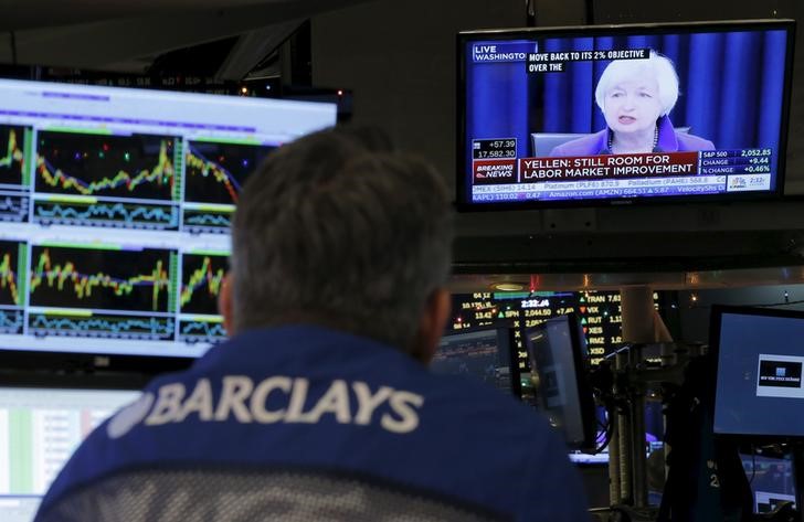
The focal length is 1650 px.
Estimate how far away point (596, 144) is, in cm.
396.0
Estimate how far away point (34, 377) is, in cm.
227.2
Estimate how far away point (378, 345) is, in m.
1.899
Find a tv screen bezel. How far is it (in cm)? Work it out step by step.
Position in the image: (617, 32)
Edges: (458, 128), (790, 92)
Span in the image = √((790 − 458)² + (128 − 92)²) = 334 px
Real span ≈ 79.0 cm
Distance = focal length × real span / span in the image = 1650 × 79.0 / 334 = 390.3 cm
